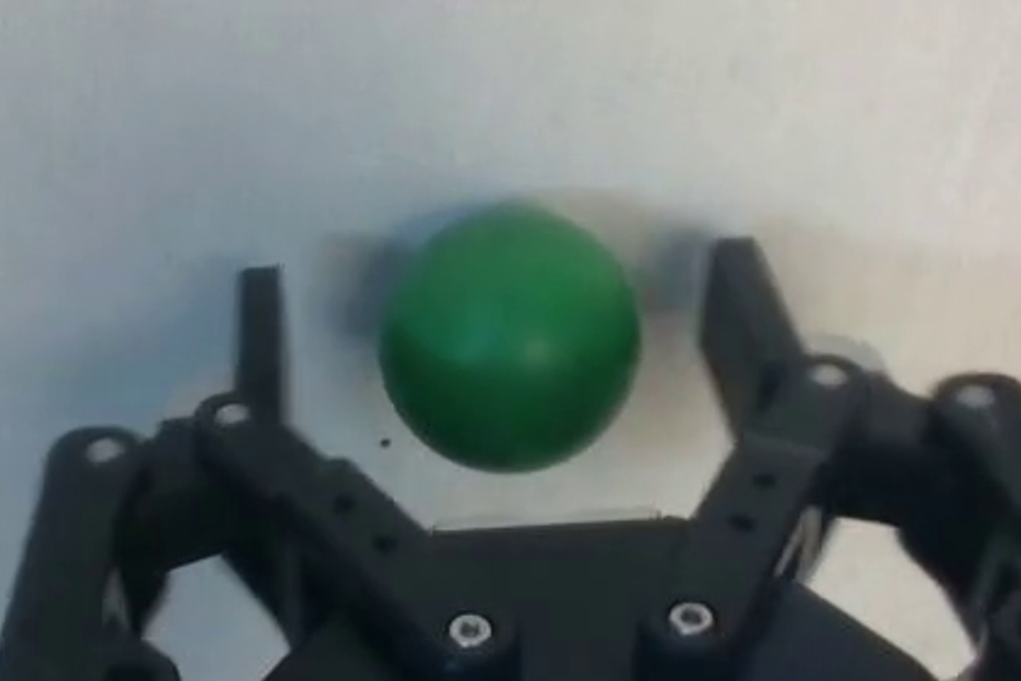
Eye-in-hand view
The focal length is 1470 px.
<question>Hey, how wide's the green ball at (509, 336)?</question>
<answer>4.2 cm</answer>
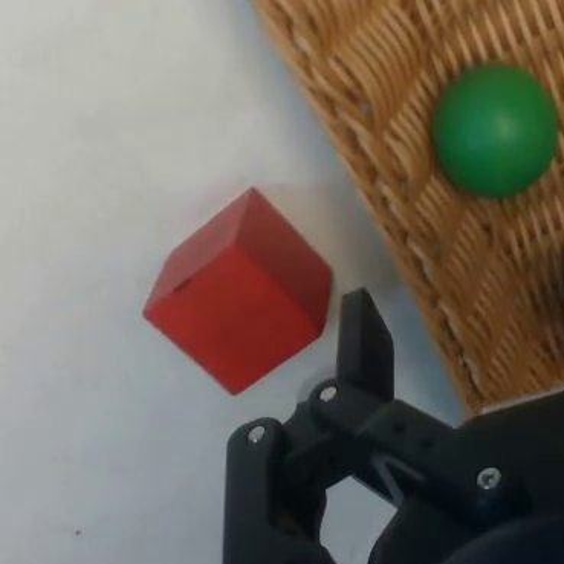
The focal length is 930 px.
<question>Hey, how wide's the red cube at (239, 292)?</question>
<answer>6.7 cm</answer>
